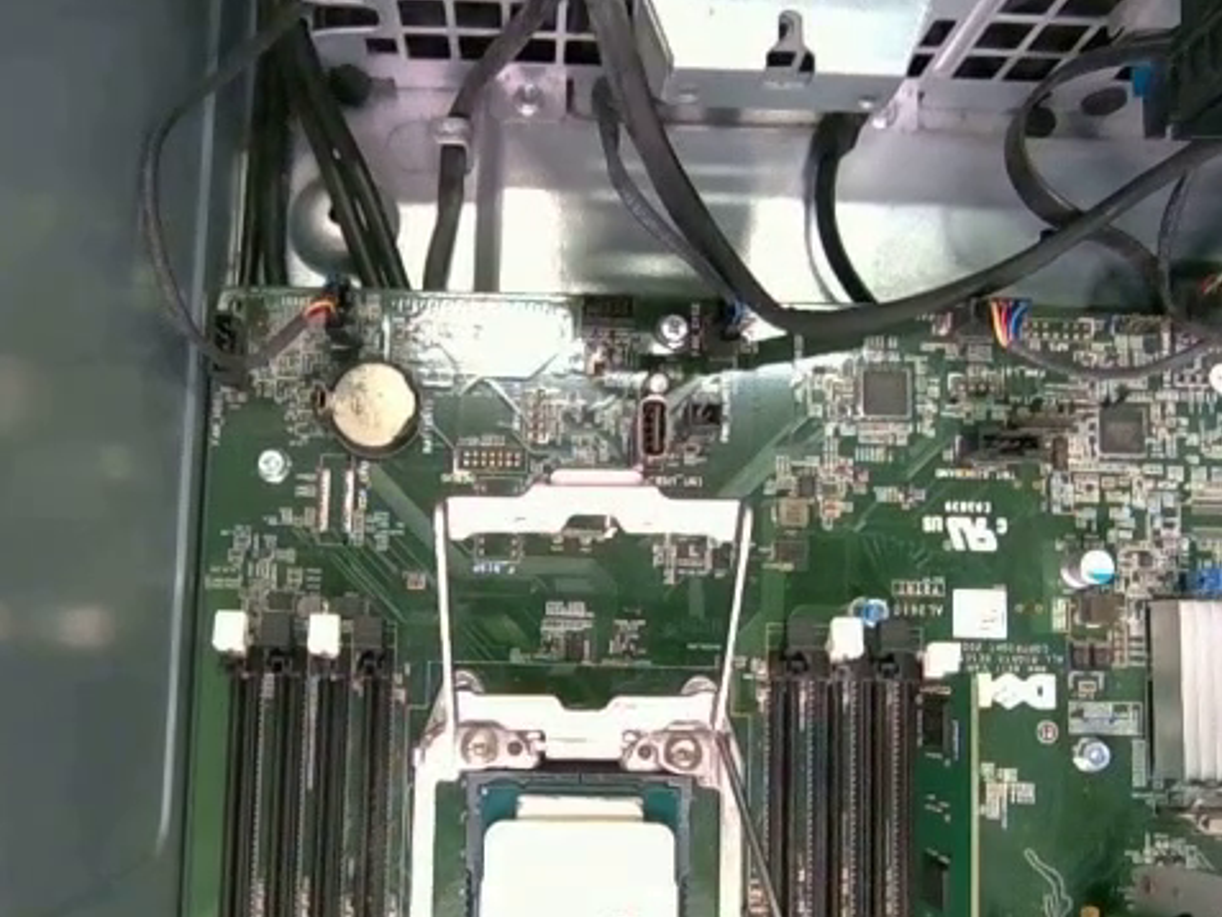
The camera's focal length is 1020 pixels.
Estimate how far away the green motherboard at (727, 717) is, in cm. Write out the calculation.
True span: about 22.8 cm
Edges: (193, 706), (1164, 727)
Apparent span = sqrt((1164 - 193)^2 + (727 - 706)^2) = 971 px
Distance = focal length * true span / apparent span = 1020 * 22.8 / 971 = 24.0 cm
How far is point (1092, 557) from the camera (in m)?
0.23
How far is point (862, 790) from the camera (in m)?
0.23
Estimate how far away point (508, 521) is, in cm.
23.9
